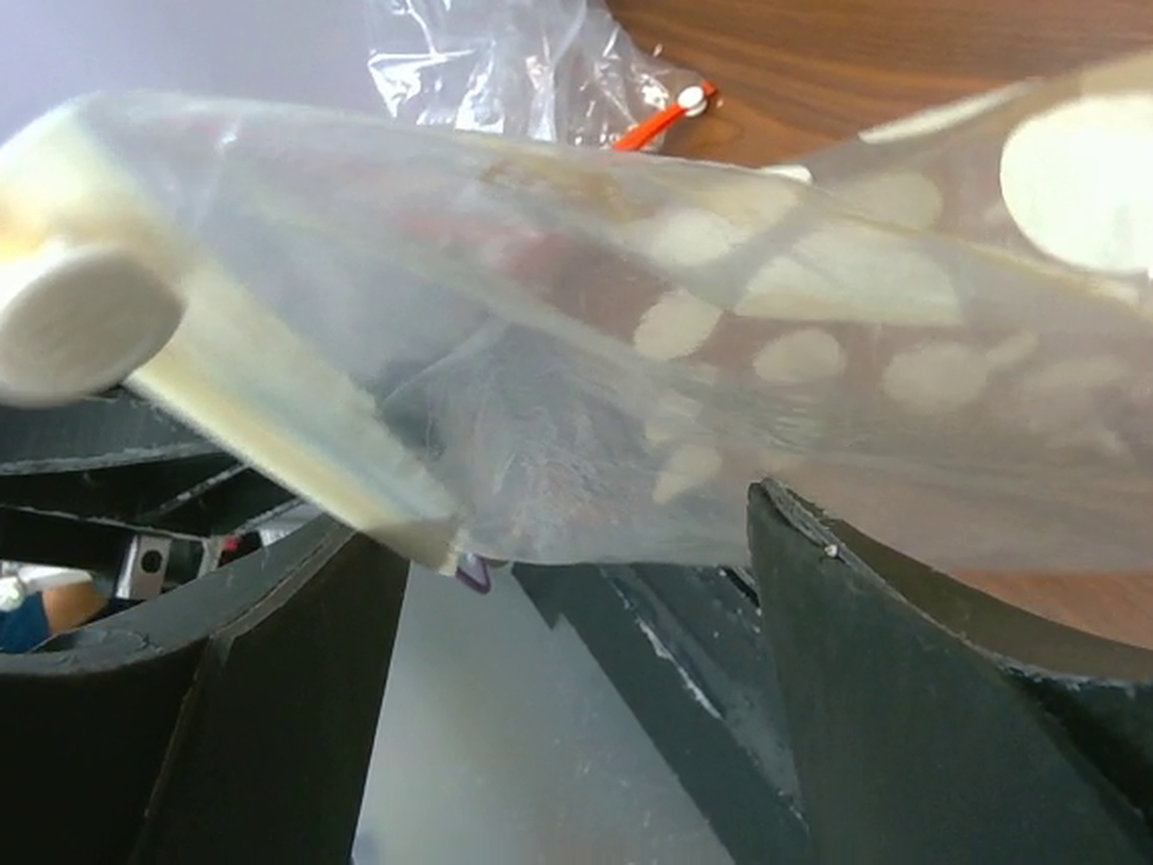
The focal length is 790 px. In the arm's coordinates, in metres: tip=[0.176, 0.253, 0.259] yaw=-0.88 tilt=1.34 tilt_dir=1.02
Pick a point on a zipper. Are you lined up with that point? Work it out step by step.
Zipper: pixel (266, 423)
Where the gripper would land if lowered straight down: (1114, 557)
Gap right in the image ~ 0.010 m, after correcting for the viewing angle (in raw pixels, the point is left of the landing spot)
Gap up in the image ~ 0.001 m
Image right, in the arm's axes = (cos(yaw), sin(yaw)) = (cos(-0.88), sin(-0.88)) = (0.637, -0.771)
Image up, in the arm's axes = (-sin(yaw), cos(yaw)) = (0.771, 0.637)
Move = gap right * image right + gap up * image up = 0.010 * (0.637, -0.771) + 0.001 * (0.771, 0.637) = (0.007, -0.007) m
Target = tip + move = (0.176, 0.253) + (0.007, -0.007) = (0.183, 0.246) m
Distance to move = sqrt(0.007**2 + (-0.007)**2) = 0.010 m
Lined up (within 0.02 m)? 0.010 < 0.02, so yes
